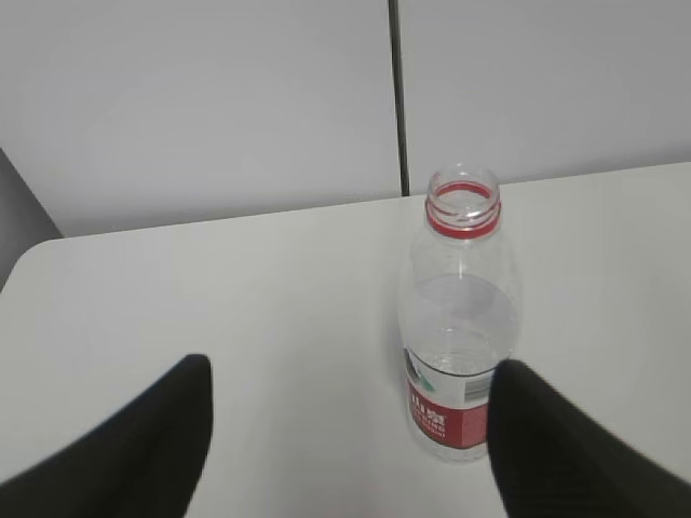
<question>Distance, the point at (193,373) to the bottle at (460,324)?</question>
<answer>165 mm.</answer>
<question>What's the distance from my viewpoint to the point at (349,218)?</question>
<answer>536 mm.</answer>
<question>please estimate depth for the bottle at (460,324)</question>
<answer>248 mm.</answer>
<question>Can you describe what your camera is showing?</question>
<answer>An open clear bottle with a red and white label stands on a white surface against a pale panel, with my dark gripper fingers at the lower edge of the view.</answer>
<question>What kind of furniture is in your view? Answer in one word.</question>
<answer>Table</answer>
<question>Is the point at (579,223) set back farther from the camera than the point at (689,441)?</question>
<answer>Yes.</answer>
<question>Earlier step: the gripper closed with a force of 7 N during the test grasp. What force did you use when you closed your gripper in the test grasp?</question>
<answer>I used a force of 7 N in the test grasp.</answer>
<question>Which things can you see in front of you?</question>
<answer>I can see a clear plastic bottle, a white table, a pale panel behind it and two dark gripper fingers.</answer>
